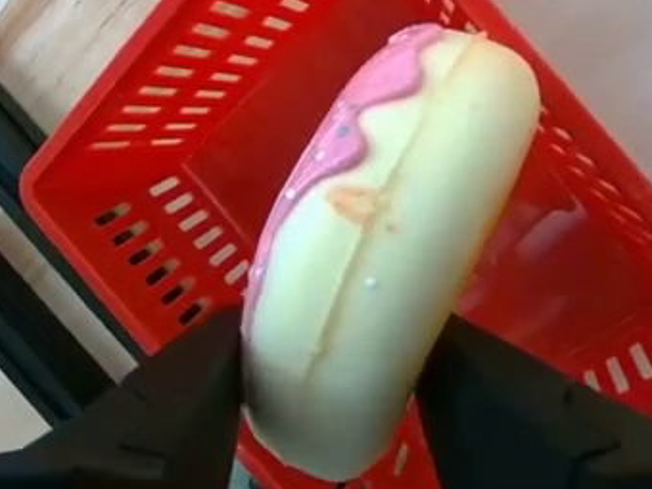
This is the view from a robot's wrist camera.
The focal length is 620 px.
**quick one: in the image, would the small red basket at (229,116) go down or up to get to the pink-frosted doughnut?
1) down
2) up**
1

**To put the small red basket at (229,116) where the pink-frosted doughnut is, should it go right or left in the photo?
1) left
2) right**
2

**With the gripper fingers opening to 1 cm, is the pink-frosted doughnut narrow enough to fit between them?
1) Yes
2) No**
2

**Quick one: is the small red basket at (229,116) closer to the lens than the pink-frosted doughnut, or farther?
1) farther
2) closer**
1

